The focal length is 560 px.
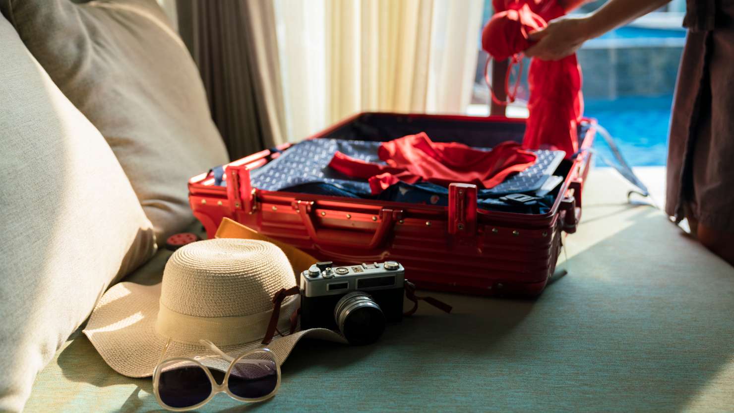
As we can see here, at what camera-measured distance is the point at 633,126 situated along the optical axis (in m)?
4.77

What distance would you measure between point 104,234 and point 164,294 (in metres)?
0.18

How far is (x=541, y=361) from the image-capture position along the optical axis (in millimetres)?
790

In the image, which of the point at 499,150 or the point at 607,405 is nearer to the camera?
the point at 607,405

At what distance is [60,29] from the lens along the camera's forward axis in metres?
1.08

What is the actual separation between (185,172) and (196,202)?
0.21m

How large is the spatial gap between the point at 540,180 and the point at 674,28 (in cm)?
506

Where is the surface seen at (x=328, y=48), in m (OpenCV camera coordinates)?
(-0.12, -0.51, 1.82)

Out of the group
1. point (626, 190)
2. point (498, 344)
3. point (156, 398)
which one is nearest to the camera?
point (156, 398)

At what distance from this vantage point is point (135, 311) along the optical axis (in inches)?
34.6

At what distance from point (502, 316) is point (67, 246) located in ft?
2.19

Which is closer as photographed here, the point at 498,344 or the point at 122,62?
the point at 498,344

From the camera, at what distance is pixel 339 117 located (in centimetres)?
190

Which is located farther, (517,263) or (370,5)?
(370,5)

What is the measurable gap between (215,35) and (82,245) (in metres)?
1.10

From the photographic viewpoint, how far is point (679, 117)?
124cm

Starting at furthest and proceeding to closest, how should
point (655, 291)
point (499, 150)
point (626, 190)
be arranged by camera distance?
1. point (626, 190)
2. point (499, 150)
3. point (655, 291)

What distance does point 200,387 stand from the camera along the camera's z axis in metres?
0.68

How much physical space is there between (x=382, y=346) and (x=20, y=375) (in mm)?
459

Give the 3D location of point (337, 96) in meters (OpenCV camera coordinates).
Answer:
(-0.10, -0.37, 1.88)

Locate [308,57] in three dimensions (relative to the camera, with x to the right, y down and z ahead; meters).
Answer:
(-0.19, -0.49, 1.83)

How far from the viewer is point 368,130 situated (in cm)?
168

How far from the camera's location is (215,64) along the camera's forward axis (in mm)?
1793
